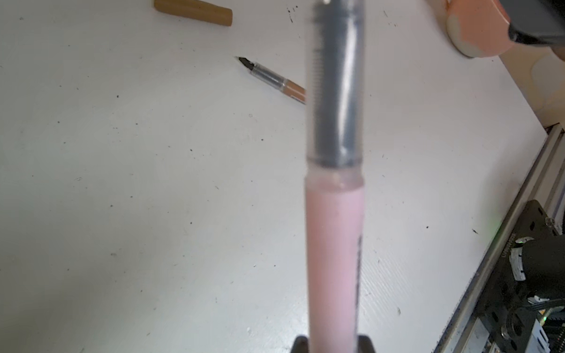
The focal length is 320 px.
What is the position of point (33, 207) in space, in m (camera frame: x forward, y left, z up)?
(0.202, 0.137, -0.016)

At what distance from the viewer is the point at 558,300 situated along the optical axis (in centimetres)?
28.3

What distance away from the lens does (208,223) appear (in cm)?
23.1

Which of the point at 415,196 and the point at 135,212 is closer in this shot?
the point at 135,212

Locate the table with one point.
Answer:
(79, 212)

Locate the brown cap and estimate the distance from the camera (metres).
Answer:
(193, 9), 0.266 metres

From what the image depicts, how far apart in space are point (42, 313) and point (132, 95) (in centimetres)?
13.3

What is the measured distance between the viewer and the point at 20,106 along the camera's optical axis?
21.4 centimetres

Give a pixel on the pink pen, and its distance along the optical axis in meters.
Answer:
(332, 245), 0.058 meters

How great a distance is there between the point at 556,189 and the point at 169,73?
535mm

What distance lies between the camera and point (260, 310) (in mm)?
227

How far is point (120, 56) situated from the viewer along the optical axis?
0.244 m

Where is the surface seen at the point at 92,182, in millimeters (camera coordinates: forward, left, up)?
(215, 114, -3)

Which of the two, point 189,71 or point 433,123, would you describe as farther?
point 433,123

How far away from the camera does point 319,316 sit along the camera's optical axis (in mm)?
64

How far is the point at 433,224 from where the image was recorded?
1.010 feet

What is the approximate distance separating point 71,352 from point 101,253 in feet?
0.161

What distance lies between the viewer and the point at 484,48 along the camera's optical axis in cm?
38.4

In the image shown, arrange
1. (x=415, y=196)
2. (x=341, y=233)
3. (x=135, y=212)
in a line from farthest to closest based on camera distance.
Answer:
(x=415, y=196) → (x=135, y=212) → (x=341, y=233)

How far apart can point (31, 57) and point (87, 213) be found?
0.326 ft

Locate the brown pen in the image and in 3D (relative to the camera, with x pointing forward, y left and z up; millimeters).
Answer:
(275, 83), at (280, 3, 77)
